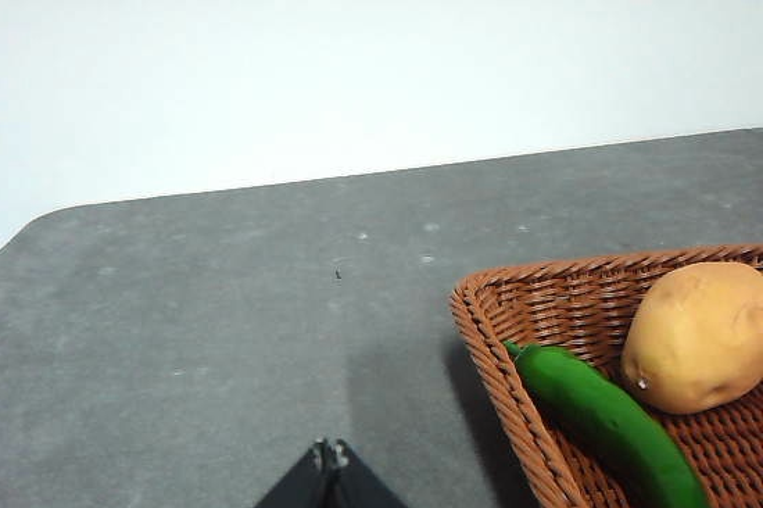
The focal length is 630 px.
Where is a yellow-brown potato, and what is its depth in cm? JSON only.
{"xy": [694, 347], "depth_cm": 27.9}
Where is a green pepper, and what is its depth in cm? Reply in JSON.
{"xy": [606, 422], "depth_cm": 27.2}
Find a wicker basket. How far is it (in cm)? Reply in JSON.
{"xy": [576, 304], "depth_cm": 35.5}
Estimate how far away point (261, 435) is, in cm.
35.0
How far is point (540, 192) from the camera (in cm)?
64.1
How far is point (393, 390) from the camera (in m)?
0.373
